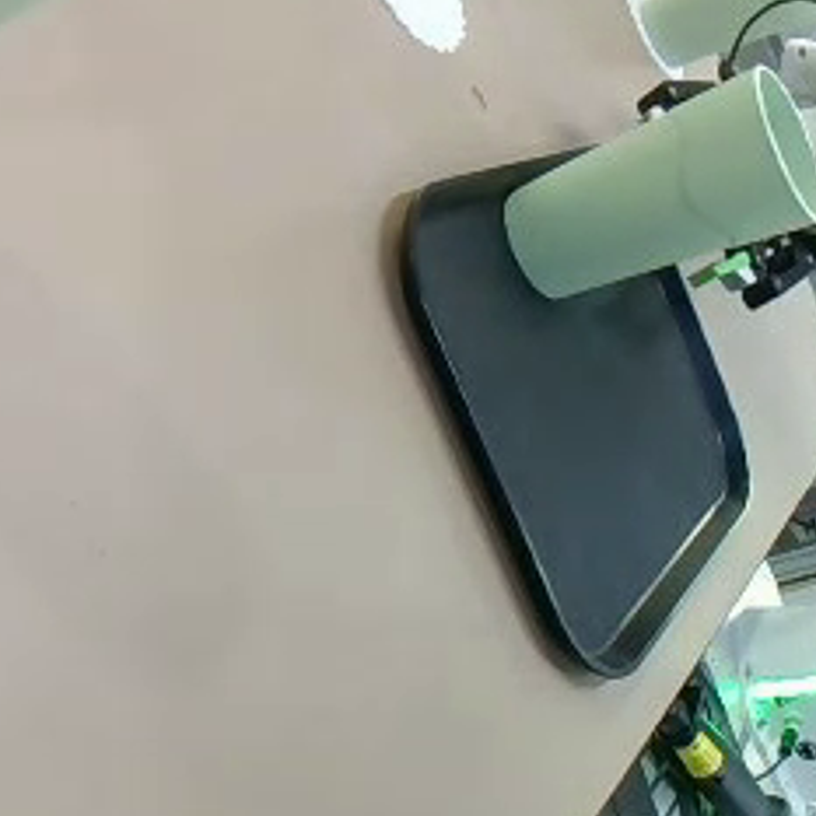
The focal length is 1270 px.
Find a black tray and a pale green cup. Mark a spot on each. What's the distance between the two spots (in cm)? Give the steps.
Black tray: pixel (593, 411), depth ≈ 70.6 cm
Pale green cup: pixel (719, 173), depth ≈ 58.2 cm
Offset in the image plane ≈ 11.3 cm
Depth offset = 70.6 − 58.2 = 12.4 cm
Total distance = √(offset in the image plane² + depth offset²) = √(11.3² + 12.4²) = 16.8 cm
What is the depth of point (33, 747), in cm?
34.7
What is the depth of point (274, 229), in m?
0.500
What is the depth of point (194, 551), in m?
0.421
